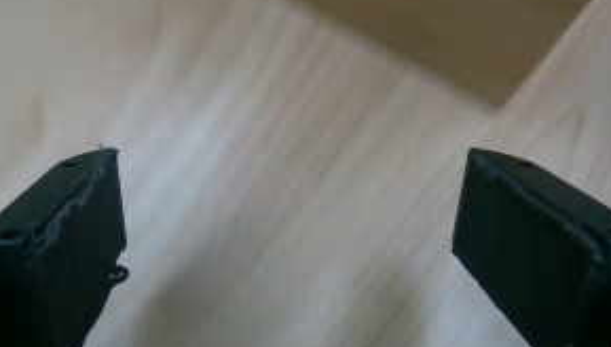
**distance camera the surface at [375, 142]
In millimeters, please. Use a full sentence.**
In camera coordinates, the surface at [375, 142] has a depth of 137 mm.

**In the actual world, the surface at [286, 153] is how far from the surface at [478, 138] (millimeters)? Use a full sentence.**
From the surface at [286, 153] to the surface at [478, 138] it is 57 mm.

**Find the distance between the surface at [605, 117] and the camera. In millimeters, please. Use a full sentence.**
Looking through the camera, the surface at [605, 117] is about 149 mm away.

